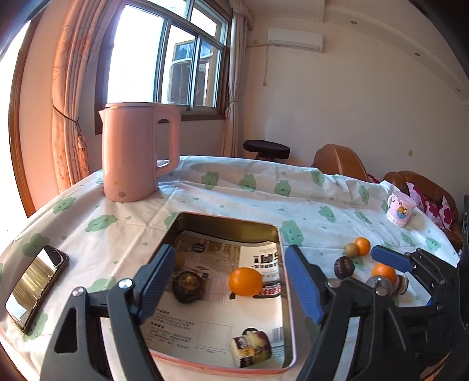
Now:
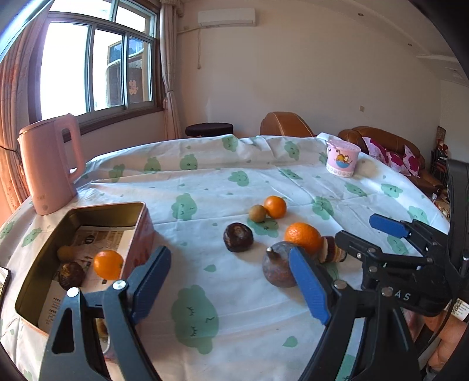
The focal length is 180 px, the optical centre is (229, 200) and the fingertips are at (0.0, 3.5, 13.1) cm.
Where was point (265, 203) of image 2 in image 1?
[356, 242]
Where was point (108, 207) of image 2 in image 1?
[234, 222]
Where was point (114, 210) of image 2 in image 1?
[233, 224]
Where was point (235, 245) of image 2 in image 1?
[344, 274]
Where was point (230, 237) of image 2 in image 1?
[342, 267]
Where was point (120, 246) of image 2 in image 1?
[240, 262]
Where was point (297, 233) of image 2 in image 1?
[384, 270]
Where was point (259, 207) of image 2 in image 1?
[355, 245]
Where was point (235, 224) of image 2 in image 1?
[344, 257]
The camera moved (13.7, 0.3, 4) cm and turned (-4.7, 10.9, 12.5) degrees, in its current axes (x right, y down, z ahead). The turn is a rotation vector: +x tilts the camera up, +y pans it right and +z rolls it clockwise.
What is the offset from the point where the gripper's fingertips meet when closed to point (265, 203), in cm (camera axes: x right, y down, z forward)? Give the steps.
Same point in image 1: (356, 242)
Lens distortion: too large to triangulate
Depth by eye ≈ 26.9 cm
Right of the camera = (x - centre x) * depth / focal length = (265 - 229) * 26.9 / 180 = 5.4 cm
Down from the camera = (y - centre y) * depth / focal length = (203 - 200) * 26.9 / 180 = 0.4 cm
Offset = (right, down, depth) - fingertips = (5.4, 0.4, 26.9) - (0.0, 3.5, 13.1) = (5.4, -3.1, 13.8) cm
Is that point where the fingertips would close? no
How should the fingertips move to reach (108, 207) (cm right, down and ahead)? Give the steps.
Same point in image 1: (234, 222)
Lens distortion: too large to triangulate
Depth by eye ≈ 21.8 cm
Right of the camera ≈ -17.5 cm
Down from the camera ≈ 1.0 cm
Offset = (right, down, depth) - fingertips = (-17.5, 1.0, 21.8) - (0.0, 3.5, 13.1) = (-17.5, -2.5, 8.7) cm
Is that point where the fingertips would close? no
